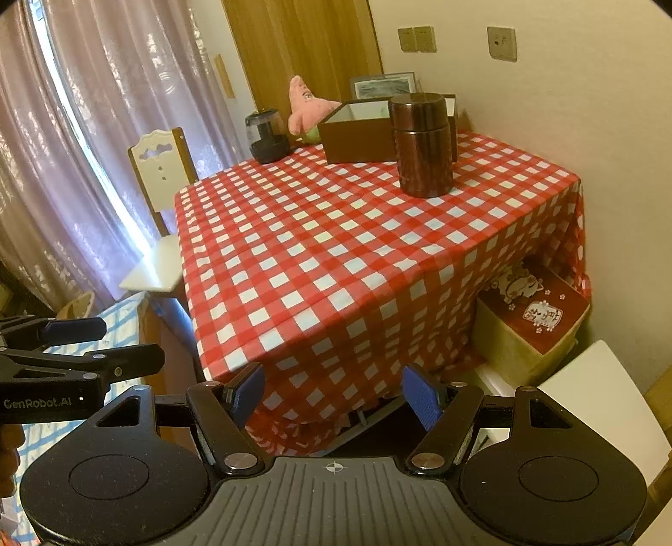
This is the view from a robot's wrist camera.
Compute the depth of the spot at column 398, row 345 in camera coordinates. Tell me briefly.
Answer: Somewhere near 550 mm.
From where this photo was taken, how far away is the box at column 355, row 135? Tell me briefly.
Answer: Depth: 729 mm.
